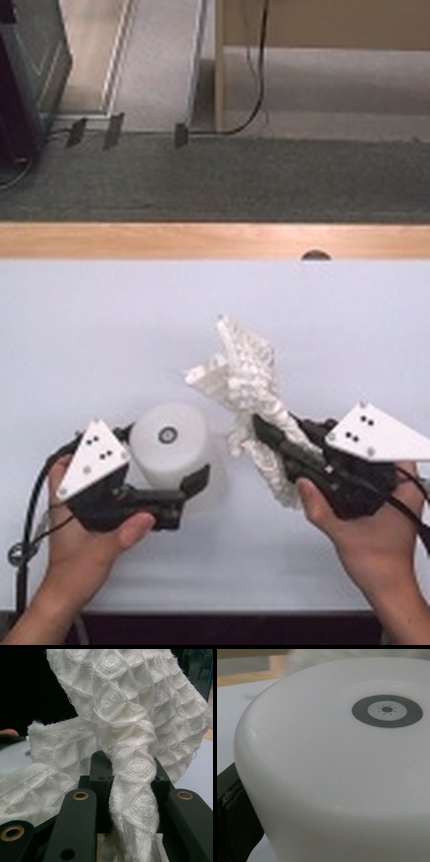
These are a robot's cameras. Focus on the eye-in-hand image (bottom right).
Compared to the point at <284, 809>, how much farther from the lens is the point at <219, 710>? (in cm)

About 28.9 cm.

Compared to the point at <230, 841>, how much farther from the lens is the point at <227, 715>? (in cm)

About 26.3 cm.

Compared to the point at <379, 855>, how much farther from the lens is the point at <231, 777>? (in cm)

About 2.8 cm.

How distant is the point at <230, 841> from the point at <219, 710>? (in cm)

About 30.9 cm.

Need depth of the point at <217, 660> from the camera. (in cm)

About 155.8 cm.

